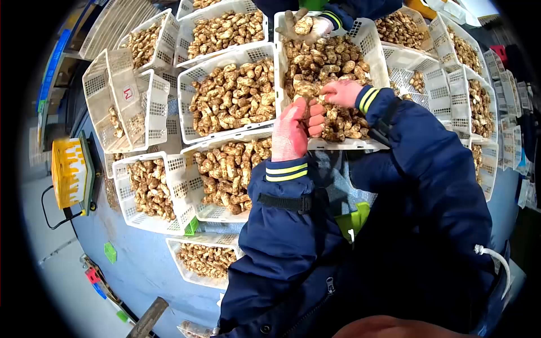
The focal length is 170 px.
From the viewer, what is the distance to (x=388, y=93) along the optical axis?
0.891 ft

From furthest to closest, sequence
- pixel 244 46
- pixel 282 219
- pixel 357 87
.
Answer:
pixel 244 46
pixel 357 87
pixel 282 219

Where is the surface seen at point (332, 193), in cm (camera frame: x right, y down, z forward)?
(23.9, 11.7, 81.4)

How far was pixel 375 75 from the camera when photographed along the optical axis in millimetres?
467

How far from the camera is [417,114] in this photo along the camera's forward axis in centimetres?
22.7

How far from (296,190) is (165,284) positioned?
1.647 meters

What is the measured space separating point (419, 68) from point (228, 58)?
3.313ft

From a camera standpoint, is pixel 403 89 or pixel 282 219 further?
pixel 403 89

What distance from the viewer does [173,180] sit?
0.573m

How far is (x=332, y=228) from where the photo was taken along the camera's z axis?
395mm

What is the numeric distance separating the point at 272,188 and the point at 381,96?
0.275 metres

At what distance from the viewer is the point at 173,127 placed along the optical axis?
2.542ft

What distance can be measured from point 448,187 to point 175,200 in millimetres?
780

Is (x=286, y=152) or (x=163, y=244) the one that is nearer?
(x=286, y=152)

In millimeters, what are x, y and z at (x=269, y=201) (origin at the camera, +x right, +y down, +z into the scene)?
(-23, 53, 284)

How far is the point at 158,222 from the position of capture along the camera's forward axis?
613 mm

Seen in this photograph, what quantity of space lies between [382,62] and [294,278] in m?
0.620

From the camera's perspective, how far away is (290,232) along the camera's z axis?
0.264 meters

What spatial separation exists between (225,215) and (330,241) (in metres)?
0.508

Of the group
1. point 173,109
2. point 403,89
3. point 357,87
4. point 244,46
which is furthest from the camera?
point 173,109

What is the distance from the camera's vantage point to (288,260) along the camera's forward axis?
0.271m

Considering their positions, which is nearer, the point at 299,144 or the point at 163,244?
the point at 299,144

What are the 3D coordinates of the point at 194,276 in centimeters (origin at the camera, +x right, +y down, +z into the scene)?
(-55.5, 67.8, 82.9)
